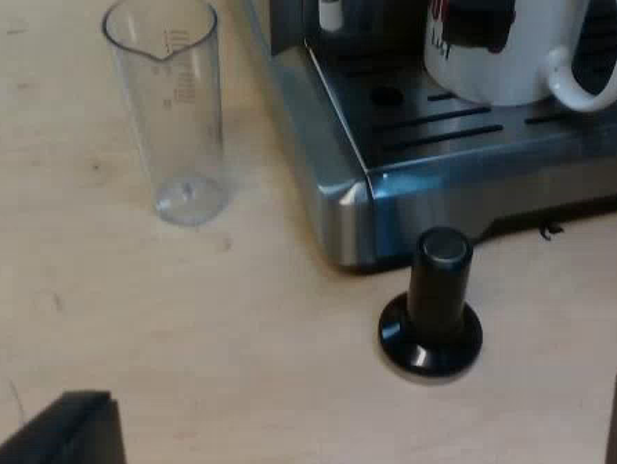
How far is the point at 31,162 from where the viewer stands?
0.487m

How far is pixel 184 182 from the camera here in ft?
1.420

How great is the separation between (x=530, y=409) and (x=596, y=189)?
0.127 m

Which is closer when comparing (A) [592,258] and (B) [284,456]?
(B) [284,456]

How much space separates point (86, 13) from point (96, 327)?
10.82 inches

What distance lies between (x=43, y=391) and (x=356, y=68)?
0.749 ft

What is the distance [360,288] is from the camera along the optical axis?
16.67 inches

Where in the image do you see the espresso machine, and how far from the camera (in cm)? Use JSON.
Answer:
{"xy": [342, 164], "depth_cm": 40.8}

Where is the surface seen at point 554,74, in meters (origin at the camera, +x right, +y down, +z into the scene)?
(0.122, -0.078, 0.417)

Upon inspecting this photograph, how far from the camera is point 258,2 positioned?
486mm

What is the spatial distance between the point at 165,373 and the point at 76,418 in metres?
0.290

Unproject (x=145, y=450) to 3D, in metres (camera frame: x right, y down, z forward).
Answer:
(-0.069, 0.094, 0.361)

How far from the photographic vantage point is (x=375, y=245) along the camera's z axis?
0.411 m

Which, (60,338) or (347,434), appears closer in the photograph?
(347,434)

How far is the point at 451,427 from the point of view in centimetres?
36.8

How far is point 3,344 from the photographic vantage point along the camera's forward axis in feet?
1.315

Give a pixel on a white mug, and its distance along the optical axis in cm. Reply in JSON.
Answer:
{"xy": [529, 20], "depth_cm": 39.5}

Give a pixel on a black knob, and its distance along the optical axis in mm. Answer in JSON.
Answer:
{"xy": [432, 312], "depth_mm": 365}

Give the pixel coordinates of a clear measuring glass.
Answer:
[166,108]

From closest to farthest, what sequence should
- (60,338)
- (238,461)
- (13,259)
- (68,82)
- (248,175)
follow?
(238,461) → (60,338) → (13,259) → (248,175) → (68,82)

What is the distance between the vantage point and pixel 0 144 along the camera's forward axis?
498mm
